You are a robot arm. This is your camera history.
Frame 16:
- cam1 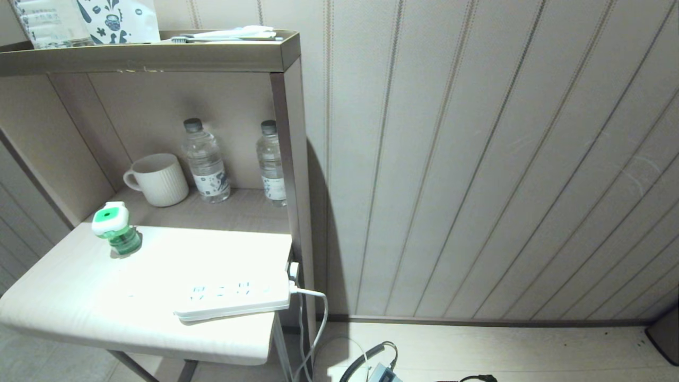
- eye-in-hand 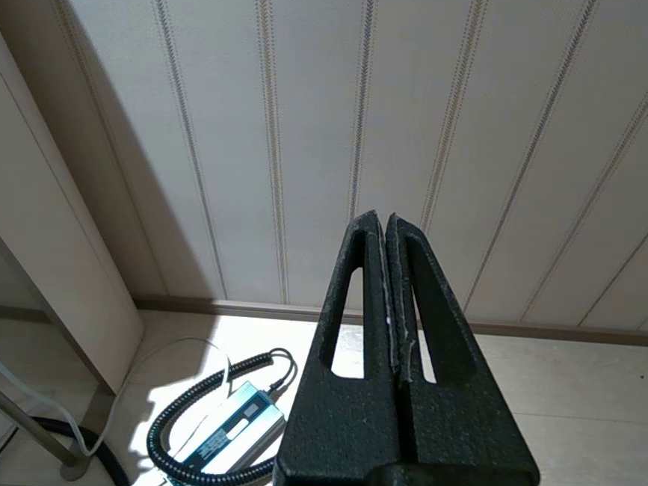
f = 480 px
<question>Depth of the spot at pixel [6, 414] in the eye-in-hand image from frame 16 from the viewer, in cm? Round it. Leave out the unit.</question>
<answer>54</answer>
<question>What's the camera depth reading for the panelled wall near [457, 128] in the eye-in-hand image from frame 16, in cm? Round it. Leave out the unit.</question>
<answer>53</answer>
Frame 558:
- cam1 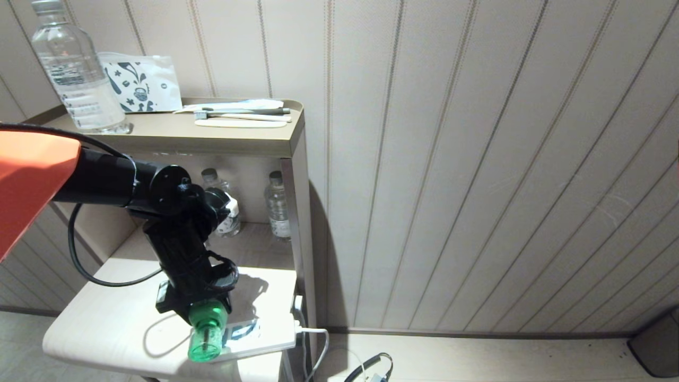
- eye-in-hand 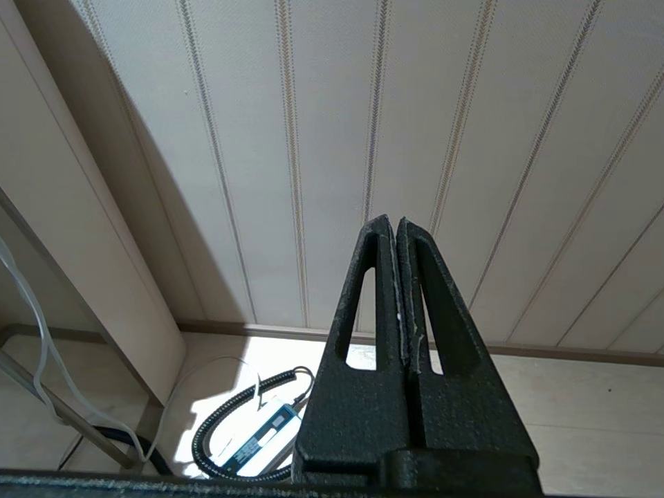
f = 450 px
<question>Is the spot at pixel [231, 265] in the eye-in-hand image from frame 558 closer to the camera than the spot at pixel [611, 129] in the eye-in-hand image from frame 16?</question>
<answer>No.</answer>
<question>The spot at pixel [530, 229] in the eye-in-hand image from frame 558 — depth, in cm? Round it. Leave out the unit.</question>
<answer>62</answer>
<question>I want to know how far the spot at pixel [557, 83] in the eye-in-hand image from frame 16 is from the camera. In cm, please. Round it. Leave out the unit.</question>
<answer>48</answer>
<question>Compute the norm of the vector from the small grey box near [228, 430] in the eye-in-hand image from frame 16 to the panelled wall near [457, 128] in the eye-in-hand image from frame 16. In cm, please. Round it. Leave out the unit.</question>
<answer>52</answer>
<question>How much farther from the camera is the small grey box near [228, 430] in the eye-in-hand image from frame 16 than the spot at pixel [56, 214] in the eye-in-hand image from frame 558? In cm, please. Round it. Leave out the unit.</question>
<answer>17</answer>
